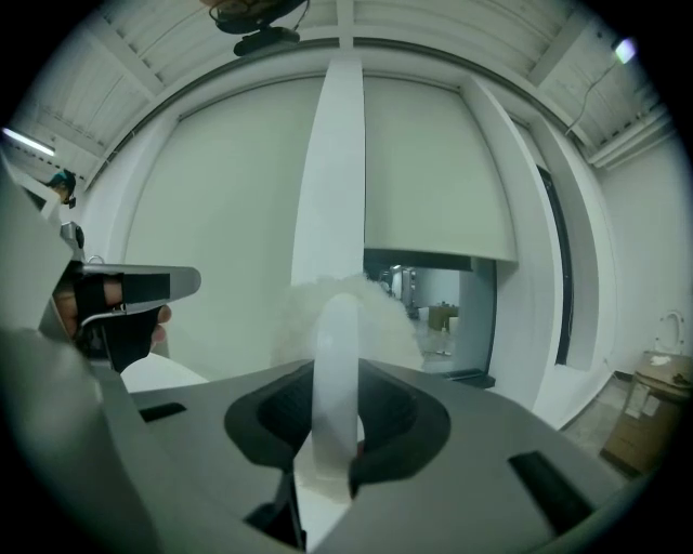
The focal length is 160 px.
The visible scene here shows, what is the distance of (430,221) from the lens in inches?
25.64

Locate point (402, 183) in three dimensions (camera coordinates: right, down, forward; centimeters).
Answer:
(25.1, -43.1, 66.9)

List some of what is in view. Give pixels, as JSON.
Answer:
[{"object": "pale puff", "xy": [386, 329]}]

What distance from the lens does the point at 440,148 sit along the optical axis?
0.693 m

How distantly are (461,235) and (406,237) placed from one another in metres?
0.278

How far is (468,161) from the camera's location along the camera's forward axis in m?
0.688

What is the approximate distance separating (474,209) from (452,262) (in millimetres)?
422

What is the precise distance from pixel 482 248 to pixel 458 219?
0.181 meters

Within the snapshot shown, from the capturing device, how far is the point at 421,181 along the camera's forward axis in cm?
67.1

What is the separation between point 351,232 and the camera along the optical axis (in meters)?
0.497

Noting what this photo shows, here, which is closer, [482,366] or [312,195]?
[312,195]

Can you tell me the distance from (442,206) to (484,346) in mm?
906

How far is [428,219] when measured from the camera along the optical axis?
2.141 ft

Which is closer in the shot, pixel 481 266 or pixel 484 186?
pixel 484 186

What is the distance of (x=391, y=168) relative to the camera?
2.226ft

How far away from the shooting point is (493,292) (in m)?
0.818

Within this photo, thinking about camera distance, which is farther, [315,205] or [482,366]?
[482,366]

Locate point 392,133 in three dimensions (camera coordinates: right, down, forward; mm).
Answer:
(245, -780, 702)
